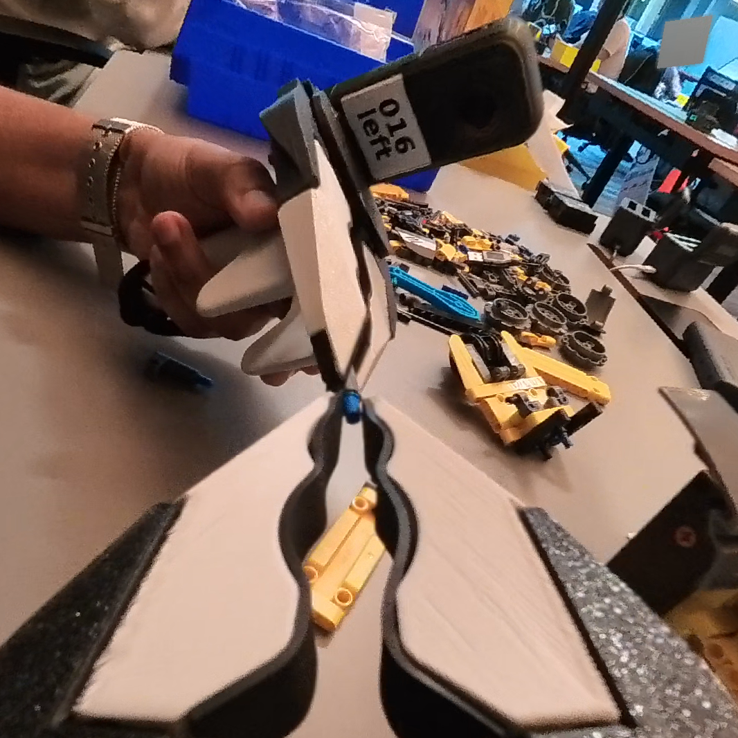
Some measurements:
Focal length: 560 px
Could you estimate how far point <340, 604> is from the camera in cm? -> 20.0
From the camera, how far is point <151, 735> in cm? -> 5.6
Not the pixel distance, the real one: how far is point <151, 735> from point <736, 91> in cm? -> 591.2
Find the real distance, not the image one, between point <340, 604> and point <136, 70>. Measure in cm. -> 64.8
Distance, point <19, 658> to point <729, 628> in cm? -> 19.4
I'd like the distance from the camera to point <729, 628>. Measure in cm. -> 16.8
